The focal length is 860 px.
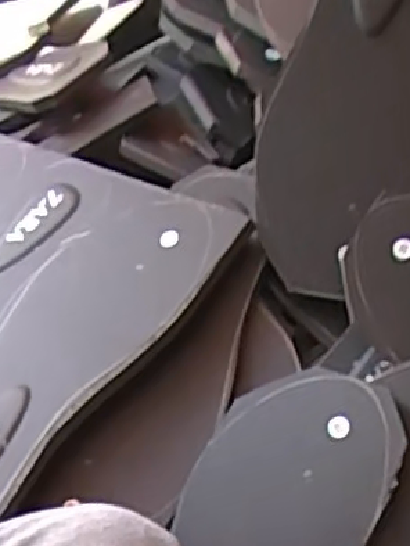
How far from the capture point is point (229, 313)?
0.496 m

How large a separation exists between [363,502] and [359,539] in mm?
18

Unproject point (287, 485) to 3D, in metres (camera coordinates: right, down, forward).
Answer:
(0.042, 0.109, 0.435)

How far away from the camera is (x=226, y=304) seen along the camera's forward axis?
0.494 m

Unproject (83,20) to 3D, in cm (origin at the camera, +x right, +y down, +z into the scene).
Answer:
(-9.9, -20.3, 71.5)

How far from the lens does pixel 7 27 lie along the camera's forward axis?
0.819 meters

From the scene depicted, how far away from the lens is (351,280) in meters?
0.493

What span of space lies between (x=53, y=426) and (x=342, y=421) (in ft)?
0.513

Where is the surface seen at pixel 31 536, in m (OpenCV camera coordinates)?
(-0.076, 0.116, 0.366)

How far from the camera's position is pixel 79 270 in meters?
0.536

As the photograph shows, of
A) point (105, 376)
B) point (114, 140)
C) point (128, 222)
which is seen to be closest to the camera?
point (105, 376)

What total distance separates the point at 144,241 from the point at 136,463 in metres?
0.134

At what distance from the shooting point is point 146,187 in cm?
55.4

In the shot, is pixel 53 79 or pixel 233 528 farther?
pixel 53 79

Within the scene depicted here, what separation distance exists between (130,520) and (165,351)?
0.431 ft

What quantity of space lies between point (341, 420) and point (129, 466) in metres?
0.130

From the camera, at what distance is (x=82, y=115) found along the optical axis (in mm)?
632

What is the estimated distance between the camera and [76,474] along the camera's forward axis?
47.6cm

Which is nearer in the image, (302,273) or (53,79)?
(302,273)

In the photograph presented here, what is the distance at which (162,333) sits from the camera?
0.484 metres

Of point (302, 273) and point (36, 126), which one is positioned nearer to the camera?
point (302, 273)

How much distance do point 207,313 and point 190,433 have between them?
0.071 metres

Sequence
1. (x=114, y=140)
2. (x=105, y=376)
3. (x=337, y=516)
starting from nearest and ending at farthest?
(x=337, y=516) → (x=105, y=376) → (x=114, y=140)
